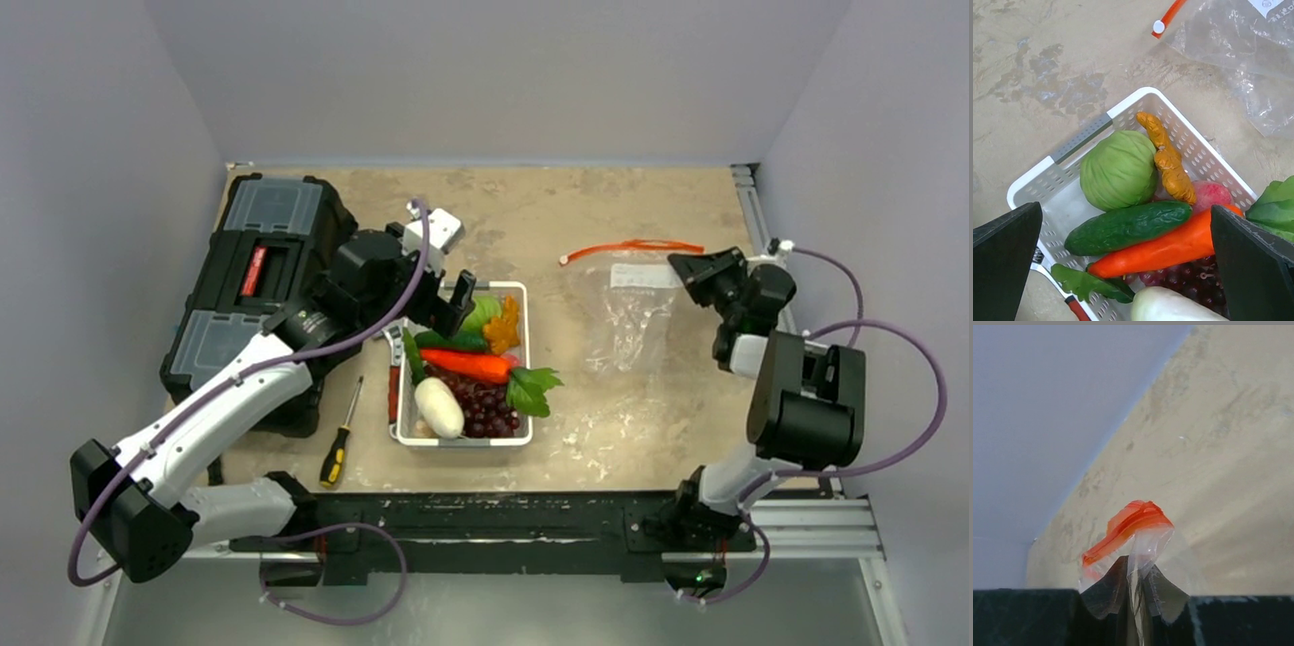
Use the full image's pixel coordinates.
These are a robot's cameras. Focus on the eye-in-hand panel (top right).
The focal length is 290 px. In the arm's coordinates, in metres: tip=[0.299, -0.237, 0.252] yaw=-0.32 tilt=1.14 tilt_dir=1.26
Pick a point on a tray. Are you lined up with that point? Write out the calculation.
Tray: at (1052, 177)
Spot straight below the gripper: (1132, 229)
Error right in the picture ≈ -0.098 m
Error up in the picture ≈ 0.062 m
Picture right, in the arm's axes = (cos(yaw), sin(yaw)) = (cos(-0.32), sin(-0.32)) = (0.949, -0.315)
Picture up, in the arm's axes = (-sin(yaw), cos(yaw)) = (0.315, 0.949)
Move = error right * picture right + error up * picture up = -0.098 * (0.949, -0.315) + 0.062 * (0.315, 0.949) = (-0.073, 0.090) m
New position = tip + move = (0.299, -0.237) + (-0.073, 0.090) = (0.226, -0.147) m
Length of the move = sqrt((-0.073)^2 + 0.090^2) = 0.116 m
Lined up (within 0.02 m)? 0.116 >= 0.02, so no
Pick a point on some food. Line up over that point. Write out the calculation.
Food: at (1166, 247)
Spot straight below the gripper: (1132, 229)
Error right in the picture ≈ 0.033 m
Error up in the picture ≈ -0.017 m
Picture right, in the arm's axes = (cos(yaw), sin(yaw)) = (cos(-0.32), sin(-0.32)) = (0.949, -0.315)
Picture up, in the arm's axes = (-sin(yaw), cos(yaw)) = (0.315, 0.949)
Move = error right * picture right + error up * picture up = 0.033 * (0.949, -0.315) + (-0.017) * (0.315, 0.949) = (0.026, -0.027) m
New position = tip + move = (0.299, -0.237) + (0.026, -0.027) = (0.325, -0.264) m
Length of the move = sqrt(0.026^2 + (-0.027)^2) = 0.037 m
Lined up already (within 0.02 m)? 0.037 >= 0.02, so no
